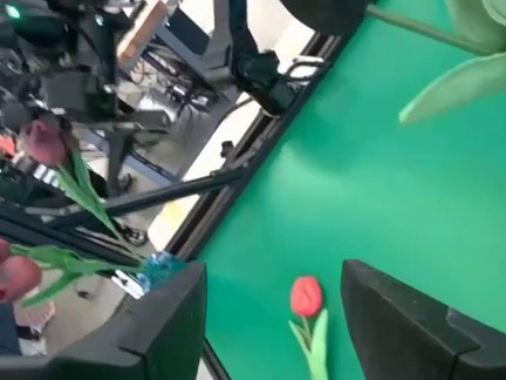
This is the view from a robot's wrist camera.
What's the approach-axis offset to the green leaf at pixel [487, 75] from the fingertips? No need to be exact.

8 centimetres

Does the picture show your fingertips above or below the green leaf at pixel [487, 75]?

below

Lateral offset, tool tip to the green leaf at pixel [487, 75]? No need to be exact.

10 centimetres to the right

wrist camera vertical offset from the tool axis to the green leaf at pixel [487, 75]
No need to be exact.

5 centimetres up

